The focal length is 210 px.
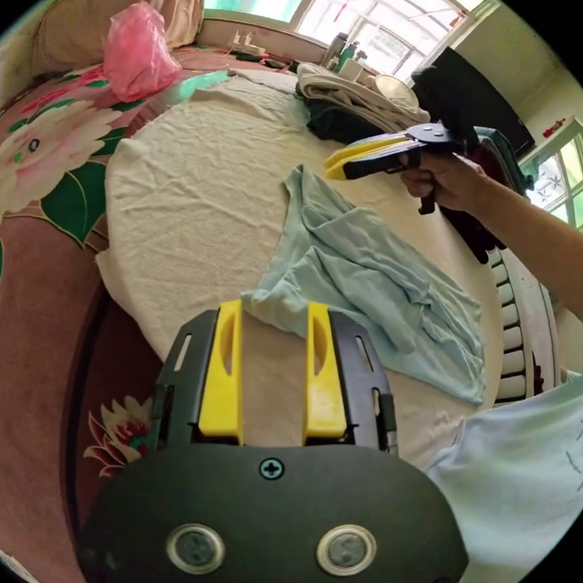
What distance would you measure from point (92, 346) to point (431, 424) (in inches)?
19.39

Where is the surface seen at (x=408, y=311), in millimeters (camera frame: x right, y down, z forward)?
(171, 27, 283)

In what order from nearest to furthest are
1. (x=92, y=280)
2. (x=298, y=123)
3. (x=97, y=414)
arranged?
(x=97, y=414), (x=92, y=280), (x=298, y=123)

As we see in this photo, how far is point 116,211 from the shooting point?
0.168 metres

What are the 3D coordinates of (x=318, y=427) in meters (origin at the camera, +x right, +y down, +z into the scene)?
(0.010, 0.044, 0.060)

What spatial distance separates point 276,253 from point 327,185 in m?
0.154

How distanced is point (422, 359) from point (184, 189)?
15.48 inches

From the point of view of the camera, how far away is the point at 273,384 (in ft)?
0.588

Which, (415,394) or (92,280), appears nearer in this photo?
(92,280)

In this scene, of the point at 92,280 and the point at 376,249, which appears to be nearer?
the point at 92,280

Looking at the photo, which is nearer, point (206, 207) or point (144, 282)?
point (144, 282)

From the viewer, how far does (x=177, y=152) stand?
22.8 cm

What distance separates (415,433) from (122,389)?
39.6cm

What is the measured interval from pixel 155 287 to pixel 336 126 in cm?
46.9

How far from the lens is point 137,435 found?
0.558ft

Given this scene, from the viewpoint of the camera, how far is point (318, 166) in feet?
1.111

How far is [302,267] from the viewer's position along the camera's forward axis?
225 mm

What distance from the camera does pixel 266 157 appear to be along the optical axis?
0.291 meters

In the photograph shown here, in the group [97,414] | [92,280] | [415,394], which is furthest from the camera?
[415,394]

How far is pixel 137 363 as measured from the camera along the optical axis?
7.81 inches

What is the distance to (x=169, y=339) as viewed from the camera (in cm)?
15.7

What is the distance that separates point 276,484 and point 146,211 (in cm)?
24.8

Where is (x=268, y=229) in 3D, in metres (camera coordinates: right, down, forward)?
(-0.026, -0.072, 0.240)
